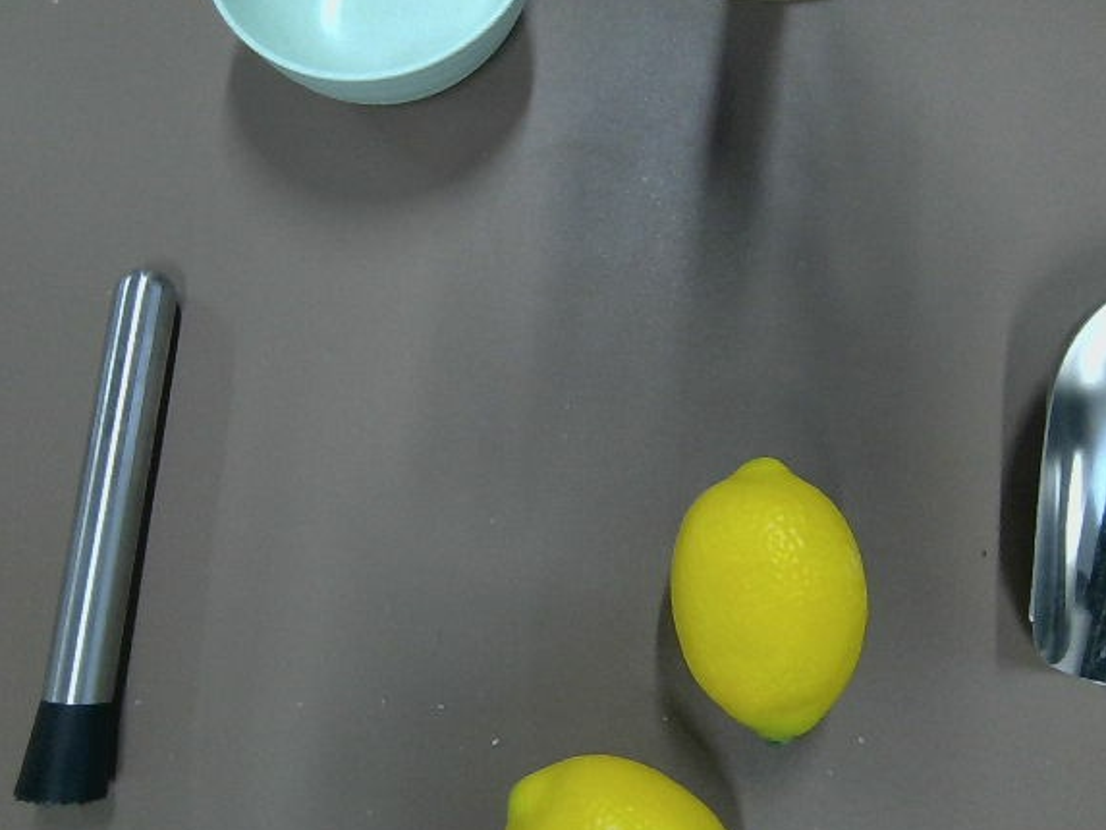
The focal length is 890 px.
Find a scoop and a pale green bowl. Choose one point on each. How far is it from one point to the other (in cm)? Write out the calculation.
Scoop: pixel (1085, 568), depth ≈ 32.1 cm
Pale green bowl: pixel (359, 29), depth ≈ 39.2 cm
Difference in the image plane ≈ 35.5 cm
Depth difference = 39.2 − 32.1 = 7.1 cm
Straight-line distance = √(difference in the image plane² + depth difference²) = √(35.5² + 7.1²) = 36.2 cm
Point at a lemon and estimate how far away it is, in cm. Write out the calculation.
Position in the image: (767, 570)
Opposite edges: (701, 686), (834, 508)
Apparent span = √((834 − 701)² + (686 − 508)²) = 222 px
Physical span ≈ 7.3 cm
Distance from the camera = focal length × physical span / apparent span = 890 × 7.3 / 222 = 29.3 cm
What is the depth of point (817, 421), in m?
0.349
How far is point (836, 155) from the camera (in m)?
0.368
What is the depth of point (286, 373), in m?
0.372
